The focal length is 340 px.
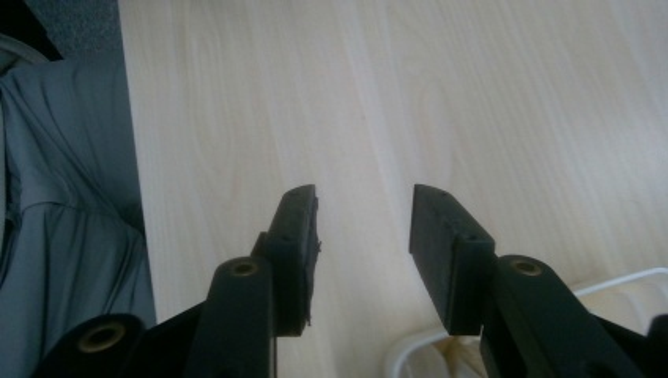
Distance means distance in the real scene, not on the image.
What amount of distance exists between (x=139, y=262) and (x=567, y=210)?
1.304ft

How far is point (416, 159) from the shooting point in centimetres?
29.7

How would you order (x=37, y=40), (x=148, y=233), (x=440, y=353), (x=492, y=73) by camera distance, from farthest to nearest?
1. (x=37, y=40)
2. (x=492, y=73)
3. (x=148, y=233)
4. (x=440, y=353)

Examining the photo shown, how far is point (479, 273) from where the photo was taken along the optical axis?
0.239 feet

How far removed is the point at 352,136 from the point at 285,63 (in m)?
0.089

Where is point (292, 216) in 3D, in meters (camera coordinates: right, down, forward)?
(-0.010, 0.007, 0.085)

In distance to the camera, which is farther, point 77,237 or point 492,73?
point 492,73

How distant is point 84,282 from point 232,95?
0.207 metres

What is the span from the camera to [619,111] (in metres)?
0.330

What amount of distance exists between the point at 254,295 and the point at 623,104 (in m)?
0.414

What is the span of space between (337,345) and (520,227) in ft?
0.595

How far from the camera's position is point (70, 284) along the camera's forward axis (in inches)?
11.31

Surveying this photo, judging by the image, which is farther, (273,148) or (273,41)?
(273,41)

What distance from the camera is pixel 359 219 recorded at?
28.0 cm

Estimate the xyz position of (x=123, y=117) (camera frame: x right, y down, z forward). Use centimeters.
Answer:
(-20.6, -7.0, 33.5)

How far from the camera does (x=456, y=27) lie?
33.3cm

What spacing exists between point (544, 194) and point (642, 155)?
0.371 feet

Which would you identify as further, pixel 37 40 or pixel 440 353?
pixel 37 40

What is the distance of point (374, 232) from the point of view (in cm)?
27.8

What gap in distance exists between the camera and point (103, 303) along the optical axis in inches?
11.74

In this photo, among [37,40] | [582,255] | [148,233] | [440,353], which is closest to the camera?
[440,353]

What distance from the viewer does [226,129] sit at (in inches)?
11.24

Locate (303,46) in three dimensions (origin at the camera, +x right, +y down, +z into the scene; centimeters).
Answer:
(-2.7, -13.0, 31.1)
